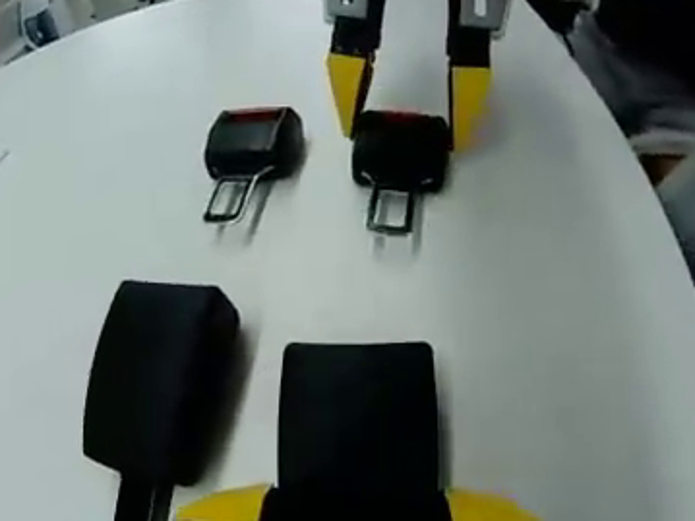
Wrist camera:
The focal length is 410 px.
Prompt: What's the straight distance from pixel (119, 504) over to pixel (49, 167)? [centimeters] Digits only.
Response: 28.9

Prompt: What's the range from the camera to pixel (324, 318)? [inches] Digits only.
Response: 7.0

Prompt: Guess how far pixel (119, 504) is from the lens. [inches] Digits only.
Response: 4.7

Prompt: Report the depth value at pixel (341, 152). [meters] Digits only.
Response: 0.246

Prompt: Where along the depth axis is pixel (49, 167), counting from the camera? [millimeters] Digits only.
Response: 277

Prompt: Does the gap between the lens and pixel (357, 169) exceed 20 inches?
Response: no

